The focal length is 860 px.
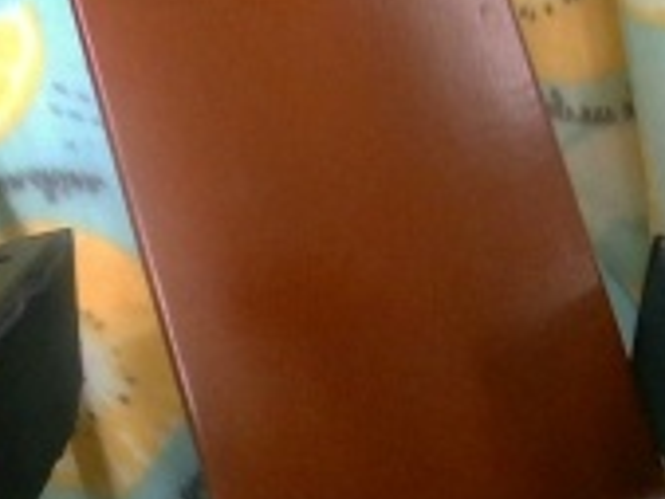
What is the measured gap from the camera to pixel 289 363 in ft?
0.264

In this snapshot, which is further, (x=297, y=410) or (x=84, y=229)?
(x=84, y=229)

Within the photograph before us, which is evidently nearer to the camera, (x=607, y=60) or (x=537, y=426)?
(x=537, y=426)

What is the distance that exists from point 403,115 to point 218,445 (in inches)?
1.42

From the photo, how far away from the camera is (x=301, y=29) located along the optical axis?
0.271 feet

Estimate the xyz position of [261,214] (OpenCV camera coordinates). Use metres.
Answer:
(-0.007, -0.003, 0.081)

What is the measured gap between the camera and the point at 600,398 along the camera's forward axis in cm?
8.6

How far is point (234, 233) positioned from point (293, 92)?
0.048 ft

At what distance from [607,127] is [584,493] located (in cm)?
8.8

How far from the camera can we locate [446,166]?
0.277 ft

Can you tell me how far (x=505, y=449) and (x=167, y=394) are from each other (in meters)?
0.074

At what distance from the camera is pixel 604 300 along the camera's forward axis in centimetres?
8.7

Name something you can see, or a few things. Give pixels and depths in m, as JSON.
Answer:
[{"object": "box", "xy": [363, 174], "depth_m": 0.083}]

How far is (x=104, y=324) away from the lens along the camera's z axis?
14.2 centimetres

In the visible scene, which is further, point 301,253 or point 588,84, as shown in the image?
point 588,84

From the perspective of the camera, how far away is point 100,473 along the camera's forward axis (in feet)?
0.458

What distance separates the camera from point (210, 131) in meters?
0.080

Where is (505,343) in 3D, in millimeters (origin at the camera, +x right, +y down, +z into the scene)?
(17, 9, 87)
